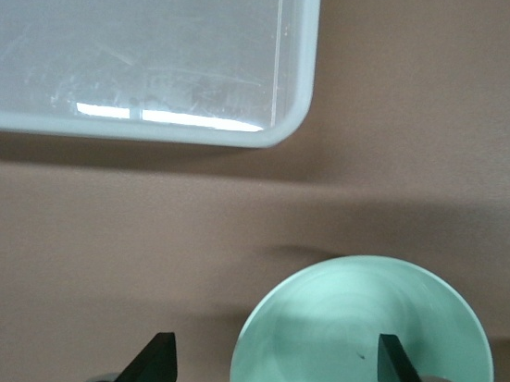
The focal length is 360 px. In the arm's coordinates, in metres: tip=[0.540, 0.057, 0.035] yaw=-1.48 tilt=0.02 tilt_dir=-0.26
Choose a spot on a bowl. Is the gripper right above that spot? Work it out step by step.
Bowl: pixel (343, 338)
Spot straight below the gripper: (280, 328)
Error right in the image ≈ 0.035 m
Error up in the image ≈ -0.007 m
Image right, in the arm's axes = (cos(yaw), sin(yaw)) = (cos(-1.48), sin(-1.48)) = (0.091, -0.996)
Image up, in the arm's axes = (-sin(yaw), cos(yaw)) = (0.996, 0.091)
Move = error right × image right + error up × image up = 0.035 × (0.091, -0.996) + (-0.007) × (0.996, 0.091) = (-0.004, -0.035) m
New position = tip + move = (0.540, 0.057) + (-0.004, -0.035) = (0.536, 0.022) m
Distance to move = √((-0.004)² + (-0.035)²) = 0.035 m
Lined up (within 0.02 m)? 0.035 ≥ 0.02, so no
